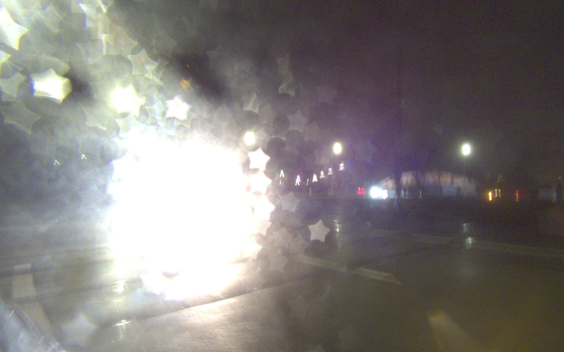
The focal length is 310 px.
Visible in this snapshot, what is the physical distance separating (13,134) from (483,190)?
92.3 metres

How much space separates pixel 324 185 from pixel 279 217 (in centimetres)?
6332

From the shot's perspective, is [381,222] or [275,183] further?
[275,183]

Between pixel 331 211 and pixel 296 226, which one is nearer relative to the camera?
pixel 296 226

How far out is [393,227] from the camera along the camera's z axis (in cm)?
1079

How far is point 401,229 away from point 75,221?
1310cm

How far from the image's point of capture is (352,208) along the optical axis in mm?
18264

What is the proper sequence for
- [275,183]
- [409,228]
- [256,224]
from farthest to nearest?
[275,183], [256,224], [409,228]

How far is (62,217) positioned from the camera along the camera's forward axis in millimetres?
14342

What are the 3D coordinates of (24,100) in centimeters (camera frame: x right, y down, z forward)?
(-2169, -620, 2534)

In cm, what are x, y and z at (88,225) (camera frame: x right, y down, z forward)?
(-734, 184, 1147)

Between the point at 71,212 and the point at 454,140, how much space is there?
276 feet

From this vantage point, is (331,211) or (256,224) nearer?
(256,224)

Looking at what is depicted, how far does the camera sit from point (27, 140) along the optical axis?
77.8 feet

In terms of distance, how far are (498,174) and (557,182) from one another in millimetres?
9135

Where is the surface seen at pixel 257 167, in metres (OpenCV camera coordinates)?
(-3.58, -1.27, 45.48)

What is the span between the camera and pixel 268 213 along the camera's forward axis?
54.7 feet

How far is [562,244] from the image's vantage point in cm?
788

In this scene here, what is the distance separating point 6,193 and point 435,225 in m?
47.7

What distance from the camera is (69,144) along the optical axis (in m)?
27.4

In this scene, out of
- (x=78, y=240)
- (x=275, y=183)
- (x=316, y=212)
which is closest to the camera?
(x=78, y=240)

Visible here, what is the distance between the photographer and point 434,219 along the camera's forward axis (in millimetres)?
13638

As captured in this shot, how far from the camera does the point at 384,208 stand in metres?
18.2
